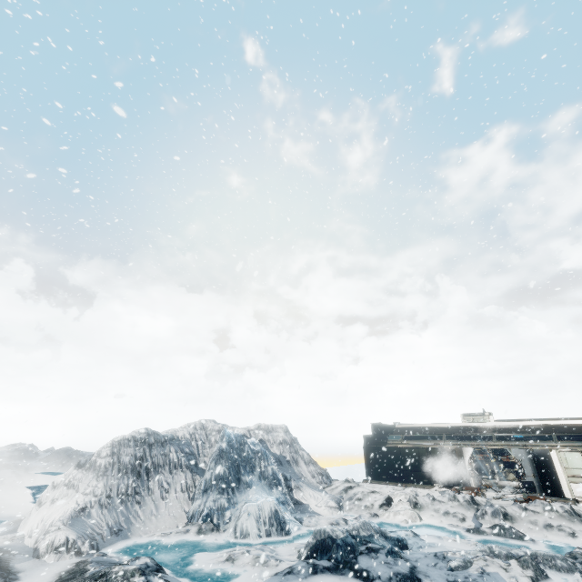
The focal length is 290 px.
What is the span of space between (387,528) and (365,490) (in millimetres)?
5316

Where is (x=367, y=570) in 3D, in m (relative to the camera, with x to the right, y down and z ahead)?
(2.81, 10.24, 10.66)

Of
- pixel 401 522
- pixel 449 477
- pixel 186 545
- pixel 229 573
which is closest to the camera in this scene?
pixel 229 573

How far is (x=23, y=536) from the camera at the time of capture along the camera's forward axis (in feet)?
46.7

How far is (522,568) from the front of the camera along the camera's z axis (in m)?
10.8

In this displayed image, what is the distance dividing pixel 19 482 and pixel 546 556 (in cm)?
4370

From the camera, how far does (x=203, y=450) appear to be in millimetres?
23562

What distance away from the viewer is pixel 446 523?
17.1m

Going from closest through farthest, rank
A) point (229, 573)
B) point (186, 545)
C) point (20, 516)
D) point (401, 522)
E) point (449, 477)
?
point (229, 573) → point (186, 545) → point (401, 522) → point (20, 516) → point (449, 477)

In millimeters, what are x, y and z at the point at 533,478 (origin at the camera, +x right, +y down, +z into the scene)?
(16149, 12513, 19391)

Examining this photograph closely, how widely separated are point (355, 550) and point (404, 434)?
1803cm

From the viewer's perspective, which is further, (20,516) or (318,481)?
(318,481)

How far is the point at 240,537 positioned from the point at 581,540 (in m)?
16.7

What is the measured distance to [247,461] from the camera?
22.0 meters

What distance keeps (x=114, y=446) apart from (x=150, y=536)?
6.19m

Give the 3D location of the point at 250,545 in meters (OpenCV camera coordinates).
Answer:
(-2.00, 12.56, 14.38)

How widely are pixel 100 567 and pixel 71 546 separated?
3.44m

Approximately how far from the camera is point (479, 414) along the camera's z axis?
27281 mm

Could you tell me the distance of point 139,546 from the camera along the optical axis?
1423cm

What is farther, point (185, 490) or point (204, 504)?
point (185, 490)

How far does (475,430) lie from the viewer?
960 inches

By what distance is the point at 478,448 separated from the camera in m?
28.0

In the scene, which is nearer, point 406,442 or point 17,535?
point 17,535
